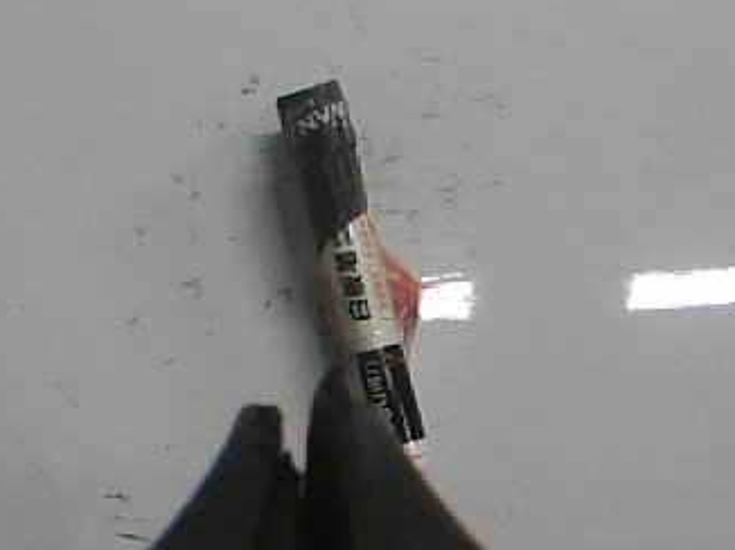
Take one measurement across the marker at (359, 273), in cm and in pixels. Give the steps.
Actual span ≈ 2.0 cm
Edge pixels: (321, 283), (386, 267)
Apparent span = √((386 - 321)² + (283 - 267)²) = 67 px
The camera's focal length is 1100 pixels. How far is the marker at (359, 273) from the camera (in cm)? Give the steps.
Depth = focal length · actual span / apparent span = 1100 · 2.0 / 67 = 32.8 cm
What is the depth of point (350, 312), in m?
0.323
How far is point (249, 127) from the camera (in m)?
0.357
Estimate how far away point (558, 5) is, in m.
0.358
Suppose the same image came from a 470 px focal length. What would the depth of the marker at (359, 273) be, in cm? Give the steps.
Depth = focal length · actual span / apparent span = 470 · 2.0 / 67 = 14.0 cm
